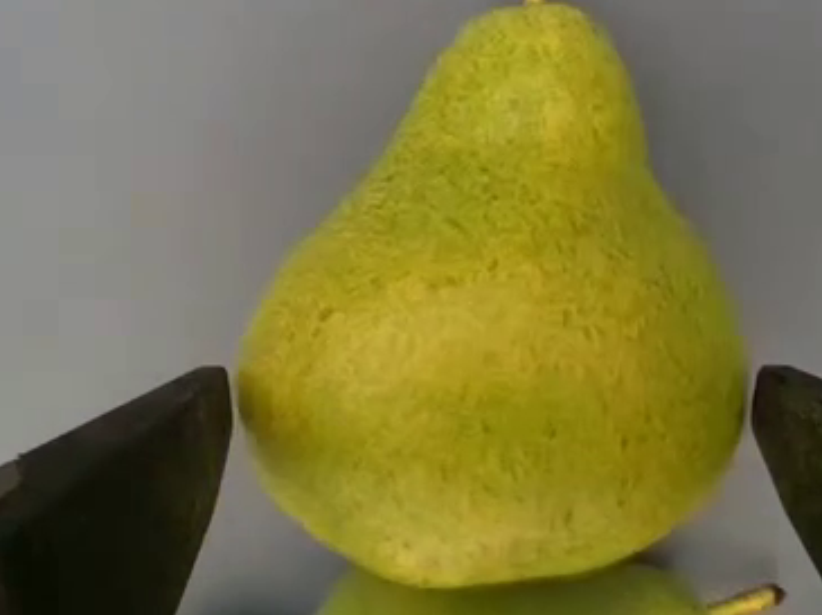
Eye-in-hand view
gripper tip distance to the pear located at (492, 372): 1.8 centimetres
